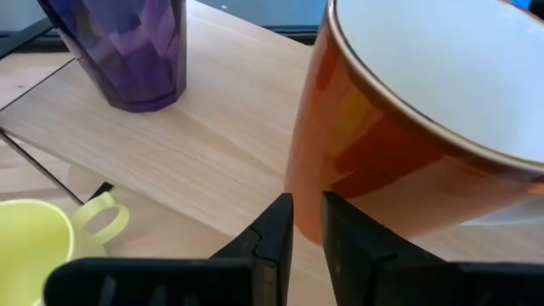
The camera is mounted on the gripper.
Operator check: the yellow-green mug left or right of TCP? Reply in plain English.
I'm going with left.
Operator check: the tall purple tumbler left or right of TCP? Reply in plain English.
I'm going with left.
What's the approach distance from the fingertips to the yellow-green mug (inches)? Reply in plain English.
3.6 in.
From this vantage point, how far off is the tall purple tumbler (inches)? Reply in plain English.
Estimated at 5.6 in.
